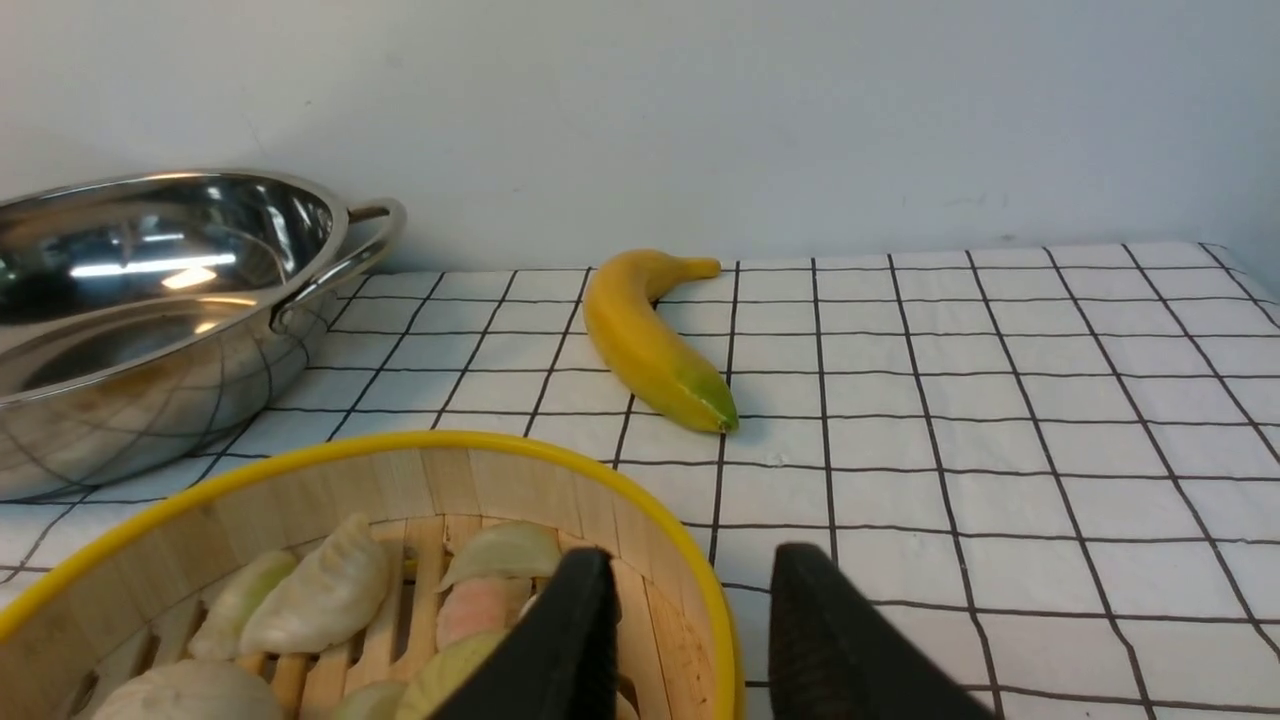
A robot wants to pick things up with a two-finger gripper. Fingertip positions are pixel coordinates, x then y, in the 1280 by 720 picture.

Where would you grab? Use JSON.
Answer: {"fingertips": [[546, 339], [703, 335]]}

